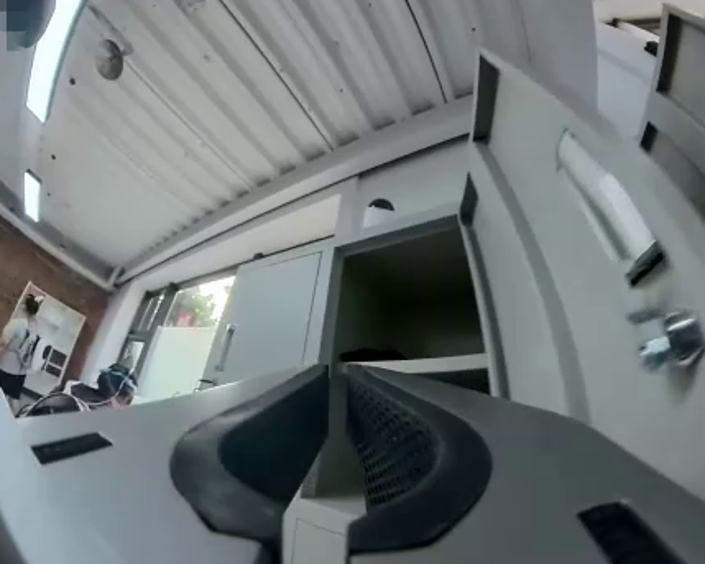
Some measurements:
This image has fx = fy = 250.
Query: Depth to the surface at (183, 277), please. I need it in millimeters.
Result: approximately 2528 millimeters
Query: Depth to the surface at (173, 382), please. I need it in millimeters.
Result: approximately 2043 millimeters
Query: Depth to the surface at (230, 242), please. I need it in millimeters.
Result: approximately 1839 millimeters
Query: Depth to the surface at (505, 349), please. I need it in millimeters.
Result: approximately 260 millimeters
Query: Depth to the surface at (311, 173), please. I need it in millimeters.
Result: approximately 1394 millimeters
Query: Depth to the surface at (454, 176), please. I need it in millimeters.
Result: approximately 1012 millimeters
